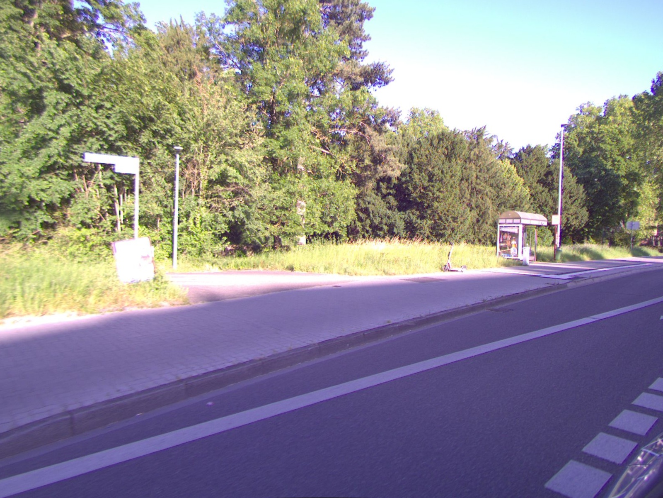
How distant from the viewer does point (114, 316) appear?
6630mm

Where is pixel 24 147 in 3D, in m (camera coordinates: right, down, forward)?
(-11.58, -3.68, 15.29)

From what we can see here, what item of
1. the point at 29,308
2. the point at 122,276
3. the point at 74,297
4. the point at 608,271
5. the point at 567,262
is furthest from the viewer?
the point at 567,262

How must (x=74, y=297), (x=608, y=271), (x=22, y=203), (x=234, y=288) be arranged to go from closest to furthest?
(x=74, y=297), (x=234, y=288), (x=22, y=203), (x=608, y=271)

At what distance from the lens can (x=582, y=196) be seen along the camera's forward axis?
199 ft

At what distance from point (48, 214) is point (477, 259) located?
1814cm

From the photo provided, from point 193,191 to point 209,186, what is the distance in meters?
1.98

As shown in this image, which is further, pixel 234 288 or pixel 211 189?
pixel 211 189

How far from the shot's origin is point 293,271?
1524cm

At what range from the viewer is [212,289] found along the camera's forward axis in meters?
9.77

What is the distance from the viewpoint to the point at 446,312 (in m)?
8.34

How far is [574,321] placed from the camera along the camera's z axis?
794cm

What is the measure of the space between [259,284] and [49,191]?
31.5 ft

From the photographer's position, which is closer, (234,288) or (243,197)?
(234,288)

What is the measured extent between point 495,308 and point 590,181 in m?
76.7

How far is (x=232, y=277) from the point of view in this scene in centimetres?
1295

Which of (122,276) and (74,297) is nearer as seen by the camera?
(74,297)

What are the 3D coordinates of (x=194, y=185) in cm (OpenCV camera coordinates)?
(-700, -316, 2099)

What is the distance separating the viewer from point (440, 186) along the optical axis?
5142 cm

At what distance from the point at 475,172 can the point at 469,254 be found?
38.7 metres

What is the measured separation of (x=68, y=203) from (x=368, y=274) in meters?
11.8

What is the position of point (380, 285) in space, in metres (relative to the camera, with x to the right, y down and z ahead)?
(1.37, 0.99, 11.54)

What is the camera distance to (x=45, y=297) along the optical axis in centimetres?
678
